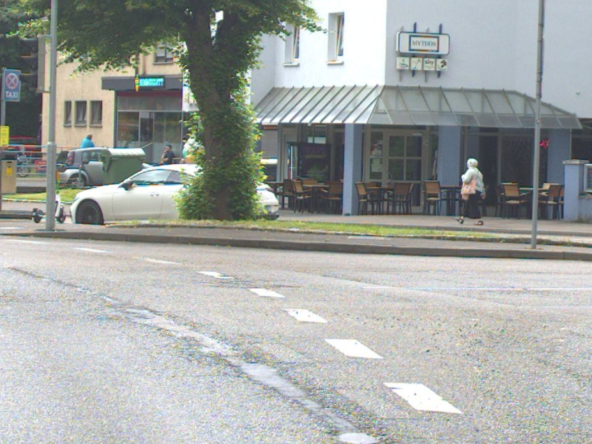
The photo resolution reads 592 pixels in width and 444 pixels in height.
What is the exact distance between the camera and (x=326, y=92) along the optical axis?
59953mm

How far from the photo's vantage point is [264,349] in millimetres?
16043

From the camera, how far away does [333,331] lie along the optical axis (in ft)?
58.0

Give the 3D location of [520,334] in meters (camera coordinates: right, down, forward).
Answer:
(1.85, 0.92, 18.04)

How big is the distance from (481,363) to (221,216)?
23.5 meters

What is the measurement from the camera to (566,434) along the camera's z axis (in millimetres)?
11681

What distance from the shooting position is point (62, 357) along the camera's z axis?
49.9 ft

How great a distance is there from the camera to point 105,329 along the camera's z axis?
17351 mm

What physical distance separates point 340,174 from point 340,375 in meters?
49.2

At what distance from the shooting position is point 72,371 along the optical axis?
14.2 meters

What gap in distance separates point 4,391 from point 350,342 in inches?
167

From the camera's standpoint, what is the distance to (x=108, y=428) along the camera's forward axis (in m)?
11.6

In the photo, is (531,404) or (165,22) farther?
(165,22)

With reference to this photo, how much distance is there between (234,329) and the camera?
17.7 meters

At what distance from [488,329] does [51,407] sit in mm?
6745

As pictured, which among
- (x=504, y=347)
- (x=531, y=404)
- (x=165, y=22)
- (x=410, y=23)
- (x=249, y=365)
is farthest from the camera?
(x=410, y=23)

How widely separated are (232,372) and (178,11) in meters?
24.5

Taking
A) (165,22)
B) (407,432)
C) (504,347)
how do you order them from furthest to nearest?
1. (165,22)
2. (504,347)
3. (407,432)

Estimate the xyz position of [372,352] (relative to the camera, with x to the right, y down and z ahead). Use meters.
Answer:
(0.56, 0.94, 15.92)

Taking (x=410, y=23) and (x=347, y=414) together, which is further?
(x=410, y=23)

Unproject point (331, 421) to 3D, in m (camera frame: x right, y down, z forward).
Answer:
(0.19, 1.08, 11.88)

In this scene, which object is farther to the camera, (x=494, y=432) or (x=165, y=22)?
(x=165, y=22)

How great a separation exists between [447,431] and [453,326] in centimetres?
706
